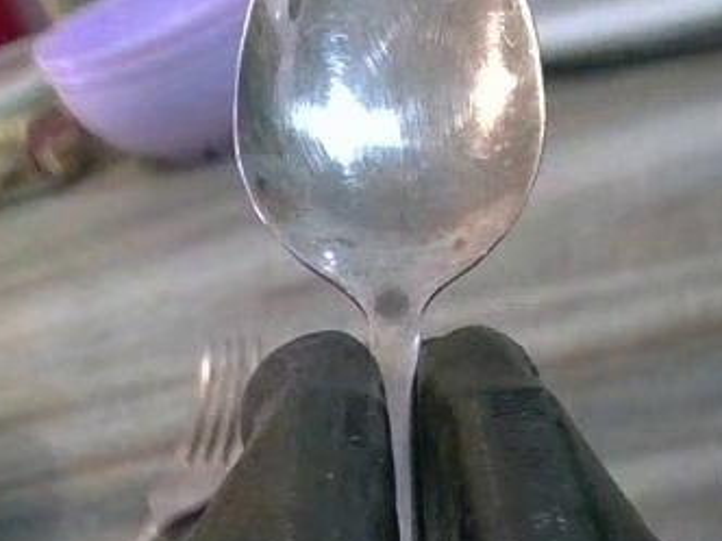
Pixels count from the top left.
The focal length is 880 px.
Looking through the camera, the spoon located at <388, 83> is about one hundred sixteen millimetres away.
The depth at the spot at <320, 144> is one hundred seventeen millimetres.
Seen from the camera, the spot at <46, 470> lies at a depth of two hundred sixty millimetres.
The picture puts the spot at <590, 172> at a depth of three hundred fifteen millimetres.
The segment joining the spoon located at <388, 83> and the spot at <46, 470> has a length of one hundred ninety-three millimetres.
